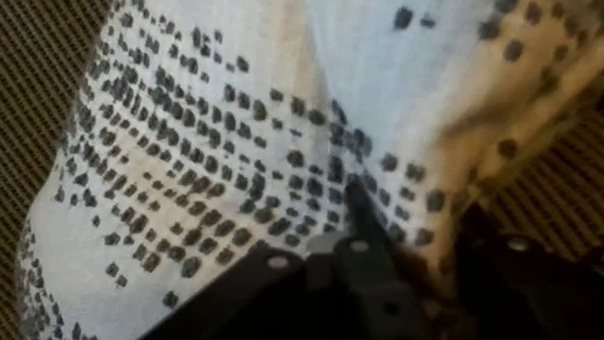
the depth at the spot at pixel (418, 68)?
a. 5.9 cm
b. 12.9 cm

b. 12.9 cm

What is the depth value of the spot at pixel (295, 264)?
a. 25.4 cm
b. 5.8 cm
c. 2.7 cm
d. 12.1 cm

d. 12.1 cm

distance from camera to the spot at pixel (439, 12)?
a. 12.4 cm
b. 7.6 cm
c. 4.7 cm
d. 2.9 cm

a. 12.4 cm

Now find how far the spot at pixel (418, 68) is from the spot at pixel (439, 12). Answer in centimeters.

1.3 cm

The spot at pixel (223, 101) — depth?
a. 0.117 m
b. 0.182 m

b. 0.182 m

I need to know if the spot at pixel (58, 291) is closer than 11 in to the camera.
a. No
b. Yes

b. Yes

